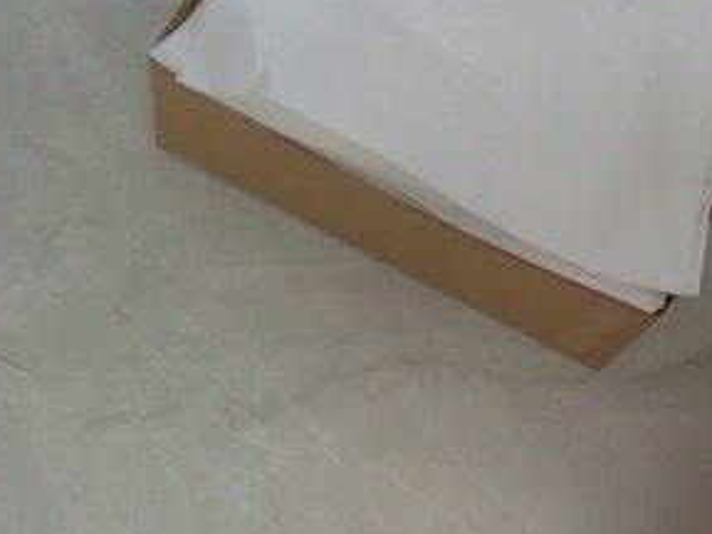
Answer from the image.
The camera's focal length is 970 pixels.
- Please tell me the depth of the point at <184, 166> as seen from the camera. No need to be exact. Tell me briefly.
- Depth: 406 millimeters.
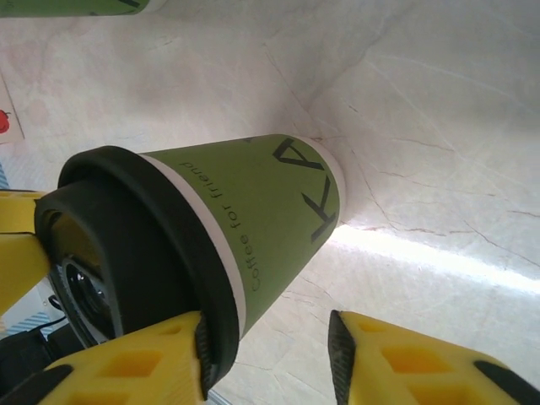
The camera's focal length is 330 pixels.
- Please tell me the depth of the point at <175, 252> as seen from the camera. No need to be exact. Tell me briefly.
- Depth: 85 millimeters.
